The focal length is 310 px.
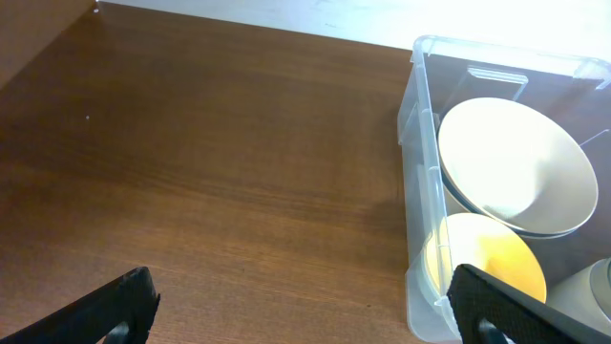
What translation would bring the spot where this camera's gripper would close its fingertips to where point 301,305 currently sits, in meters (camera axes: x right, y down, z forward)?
(-0.005, 0.117, 0.256)

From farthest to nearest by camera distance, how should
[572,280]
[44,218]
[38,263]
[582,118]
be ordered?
[582,118], [44,218], [38,263], [572,280]

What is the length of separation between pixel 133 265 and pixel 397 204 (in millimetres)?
346

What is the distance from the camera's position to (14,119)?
471 mm

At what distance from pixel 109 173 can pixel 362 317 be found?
1.261ft

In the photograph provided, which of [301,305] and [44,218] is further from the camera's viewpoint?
[44,218]

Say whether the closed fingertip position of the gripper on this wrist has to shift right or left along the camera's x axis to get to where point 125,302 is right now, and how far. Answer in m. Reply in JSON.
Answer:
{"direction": "left", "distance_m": 0.046}

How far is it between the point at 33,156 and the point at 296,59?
447 millimetres

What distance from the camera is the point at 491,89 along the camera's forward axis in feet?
1.570

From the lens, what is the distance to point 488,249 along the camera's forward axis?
1.130 ft

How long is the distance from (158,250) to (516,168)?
50.0cm

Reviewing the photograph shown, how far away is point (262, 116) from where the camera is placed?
510mm

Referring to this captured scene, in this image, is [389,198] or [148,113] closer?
[389,198]

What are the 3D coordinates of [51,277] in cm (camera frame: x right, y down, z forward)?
(-29.1, 11.9, 34.8)

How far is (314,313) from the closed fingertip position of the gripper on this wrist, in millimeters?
282

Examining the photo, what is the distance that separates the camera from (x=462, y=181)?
448mm

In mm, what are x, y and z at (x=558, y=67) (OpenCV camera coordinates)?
(357, -150, 434)

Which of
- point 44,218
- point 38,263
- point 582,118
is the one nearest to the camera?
point 38,263

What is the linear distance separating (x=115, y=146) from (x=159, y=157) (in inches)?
2.78

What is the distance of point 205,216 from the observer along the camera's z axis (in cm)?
40.4

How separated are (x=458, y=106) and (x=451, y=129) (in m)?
0.033

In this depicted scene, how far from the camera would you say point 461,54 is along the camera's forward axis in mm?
442

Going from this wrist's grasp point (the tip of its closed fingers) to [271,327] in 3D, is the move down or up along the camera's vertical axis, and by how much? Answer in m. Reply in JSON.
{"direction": "down", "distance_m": 0.135}

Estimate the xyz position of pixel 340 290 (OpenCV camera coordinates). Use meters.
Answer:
(0.039, 0.137, 0.364)

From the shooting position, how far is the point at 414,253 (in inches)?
15.05

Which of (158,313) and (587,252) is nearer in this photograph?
(158,313)

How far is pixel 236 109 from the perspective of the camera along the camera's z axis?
0.515 meters
